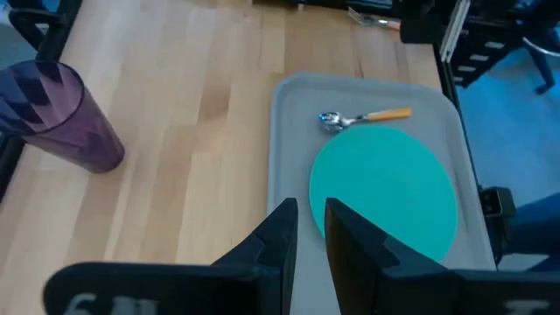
**left/right distance from the fingertips to the purple cup**
left 298 mm

**Forward distance along the gripper's pointing direction, fingertips to the purple cup?**
248 mm

